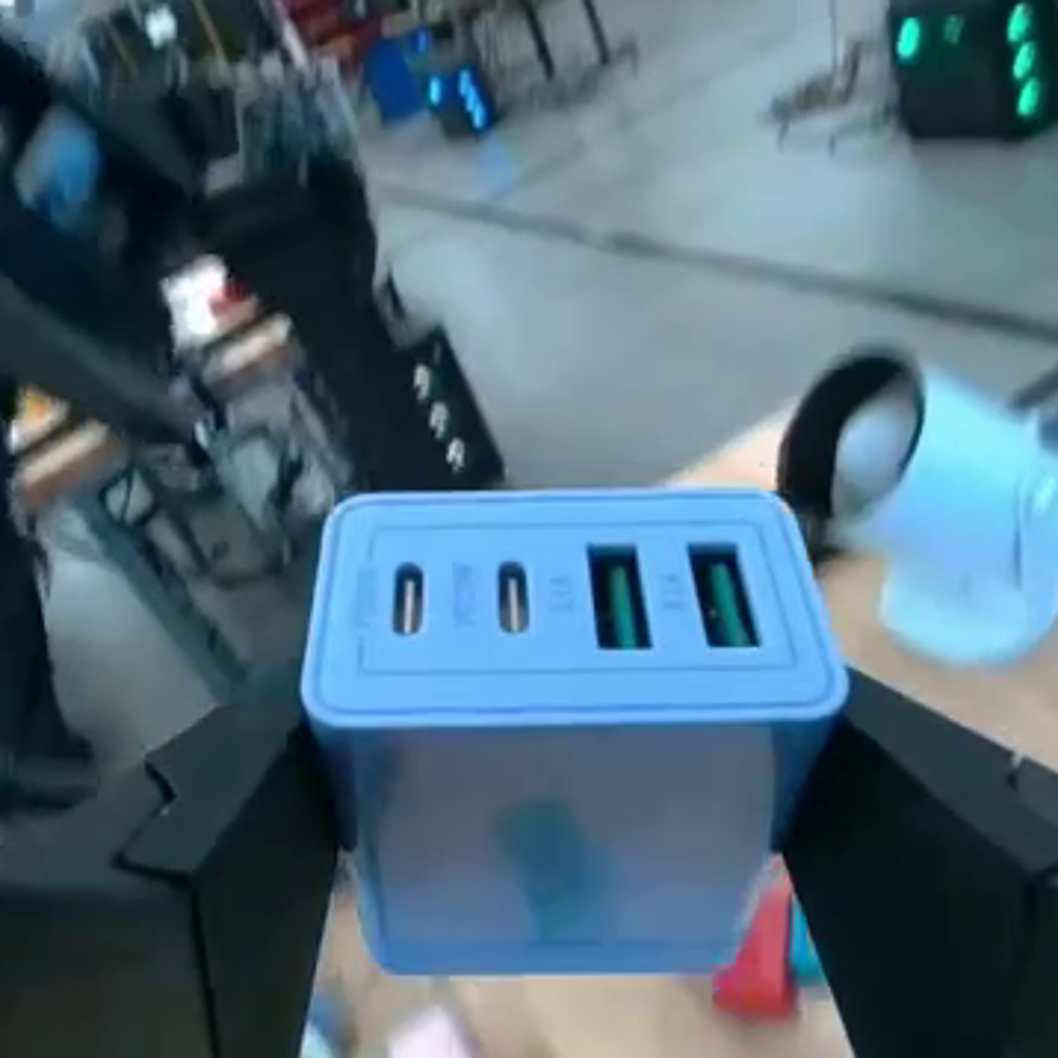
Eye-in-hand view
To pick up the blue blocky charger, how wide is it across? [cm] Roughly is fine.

4

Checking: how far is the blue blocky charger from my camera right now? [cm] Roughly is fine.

8

